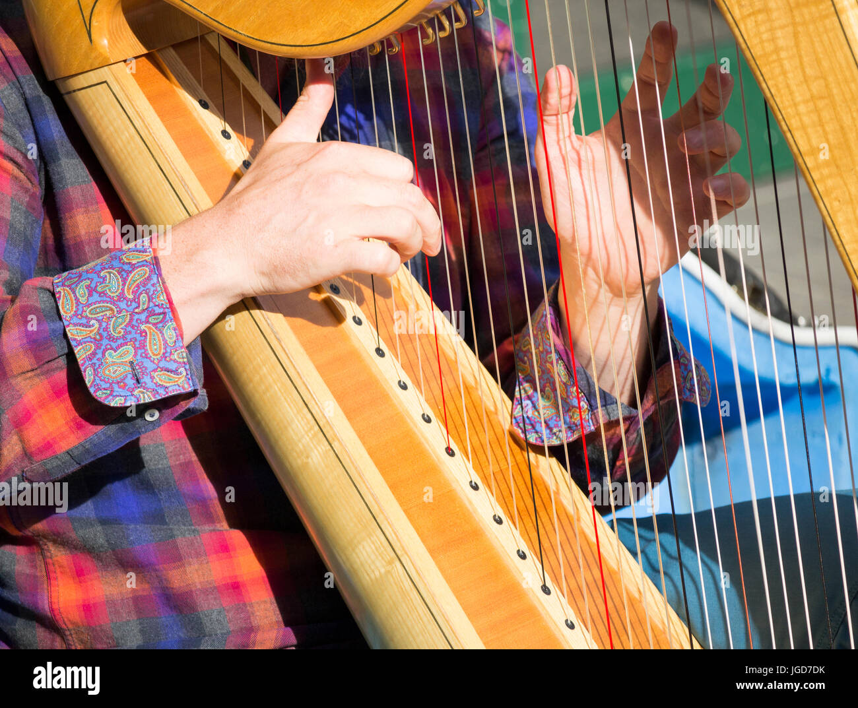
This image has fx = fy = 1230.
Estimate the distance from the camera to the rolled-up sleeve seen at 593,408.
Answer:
Approx. 0.793 metres.
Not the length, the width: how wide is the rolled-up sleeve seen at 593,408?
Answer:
Approx. 0.110 metres.
